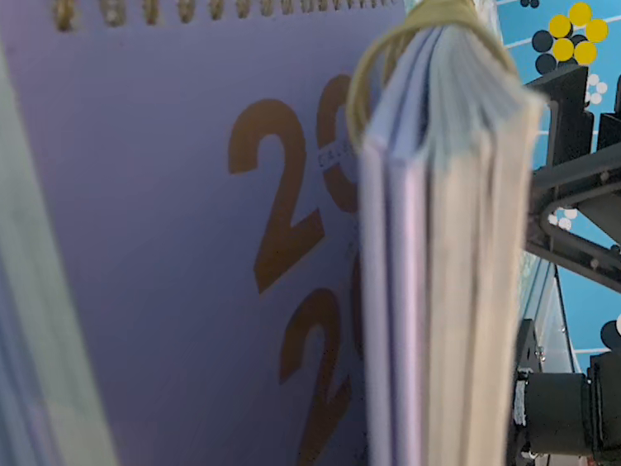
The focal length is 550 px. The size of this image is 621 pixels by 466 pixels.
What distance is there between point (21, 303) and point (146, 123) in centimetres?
3.0

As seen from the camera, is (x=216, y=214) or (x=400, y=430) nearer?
(x=400, y=430)

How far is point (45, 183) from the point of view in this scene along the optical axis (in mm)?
82

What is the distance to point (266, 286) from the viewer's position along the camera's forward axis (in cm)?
12.2

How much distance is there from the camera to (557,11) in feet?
2.143

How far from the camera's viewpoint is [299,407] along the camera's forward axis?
13.2 cm

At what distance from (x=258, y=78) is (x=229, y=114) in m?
0.013

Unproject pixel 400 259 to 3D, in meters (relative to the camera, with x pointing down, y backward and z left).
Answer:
(0.002, -0.049, -0.008)

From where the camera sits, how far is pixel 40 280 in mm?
84

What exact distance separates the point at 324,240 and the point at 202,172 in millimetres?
46

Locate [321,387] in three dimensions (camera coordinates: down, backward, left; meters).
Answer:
(0.034, -0.141, -0.004)

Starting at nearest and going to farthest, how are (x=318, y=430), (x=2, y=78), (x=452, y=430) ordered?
(x=452, y=430) < (x=2, y=78) < (x=318, y=430)

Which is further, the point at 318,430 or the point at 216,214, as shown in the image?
the point at 318,430

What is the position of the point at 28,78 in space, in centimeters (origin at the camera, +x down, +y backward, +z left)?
(-2.0, -7.9, 3.6)

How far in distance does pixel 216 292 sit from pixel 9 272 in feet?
0.115

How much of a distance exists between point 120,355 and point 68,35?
0.044 metres

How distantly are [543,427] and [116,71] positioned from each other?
48.0 centimetres

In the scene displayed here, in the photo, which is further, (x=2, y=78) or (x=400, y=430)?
(x=2, y=78)

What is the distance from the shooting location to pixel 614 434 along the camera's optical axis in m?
0.423

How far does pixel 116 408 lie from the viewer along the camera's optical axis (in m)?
0.092

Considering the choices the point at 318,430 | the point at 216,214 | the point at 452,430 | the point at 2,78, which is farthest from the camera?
the point at 318,430

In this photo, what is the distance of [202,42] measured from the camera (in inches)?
4.19

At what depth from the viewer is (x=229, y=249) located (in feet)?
0.371
